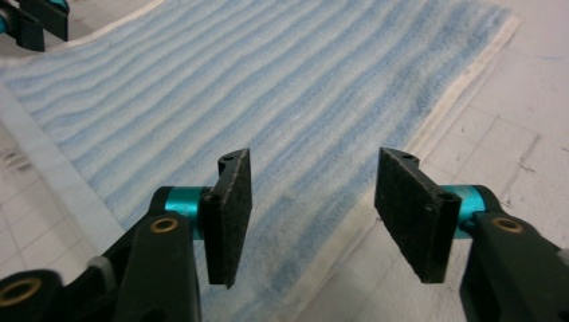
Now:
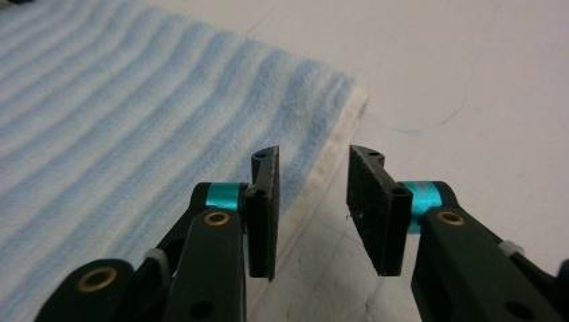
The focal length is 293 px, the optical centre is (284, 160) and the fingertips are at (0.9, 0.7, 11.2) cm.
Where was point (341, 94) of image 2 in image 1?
[488, 32]
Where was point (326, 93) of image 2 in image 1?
[476, 30]
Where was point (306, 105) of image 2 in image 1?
[451, 46]
